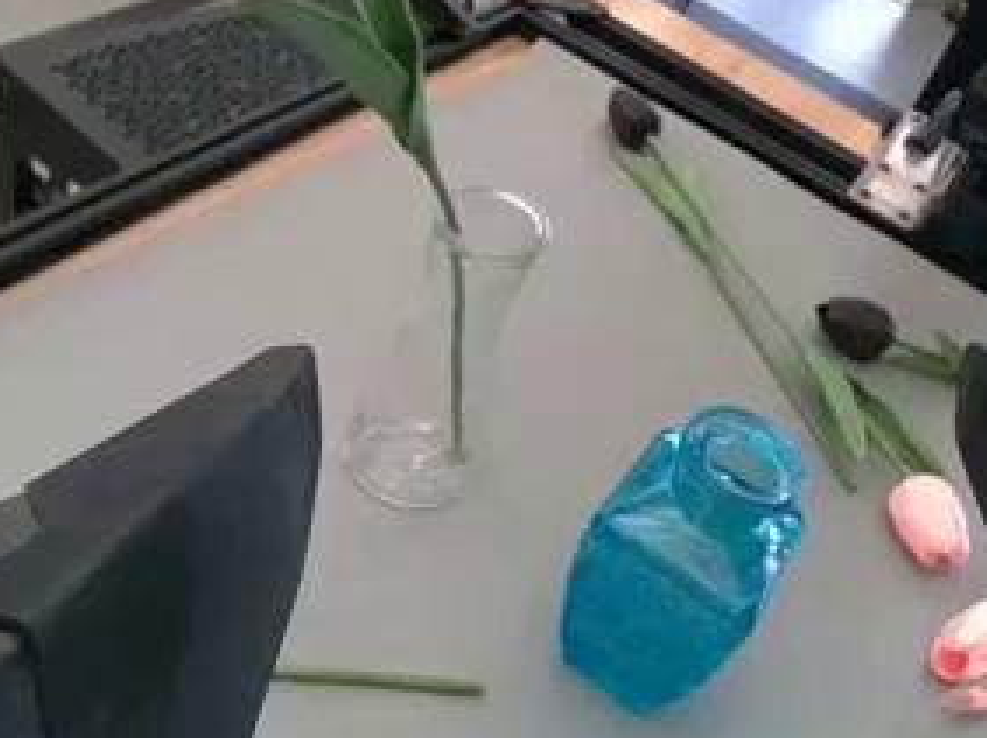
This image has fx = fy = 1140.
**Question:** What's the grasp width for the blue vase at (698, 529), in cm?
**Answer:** ~6.3 centimetres

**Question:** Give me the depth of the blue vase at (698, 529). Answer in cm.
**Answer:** ~39.1 centimetres

